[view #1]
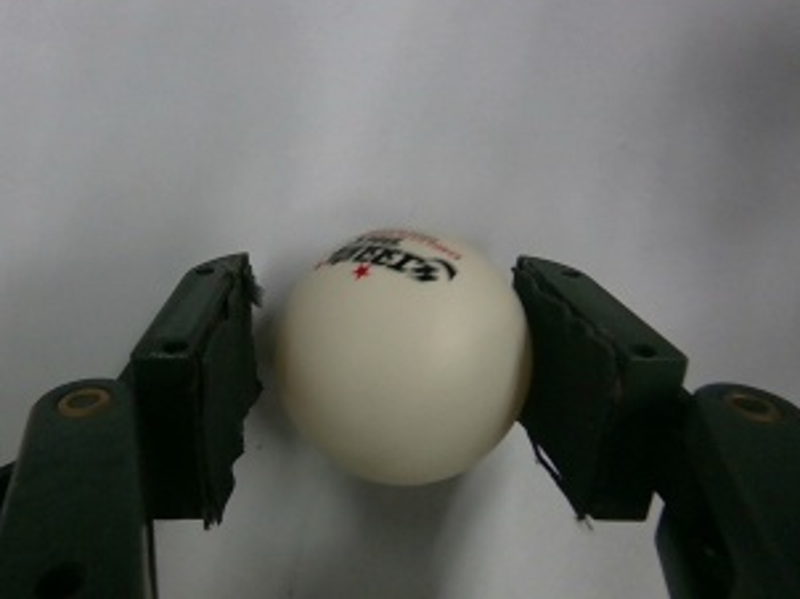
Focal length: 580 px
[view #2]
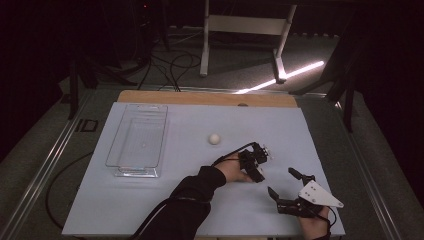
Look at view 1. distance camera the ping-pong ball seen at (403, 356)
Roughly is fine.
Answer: 7 cm
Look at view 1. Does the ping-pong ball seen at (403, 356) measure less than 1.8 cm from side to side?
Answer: no
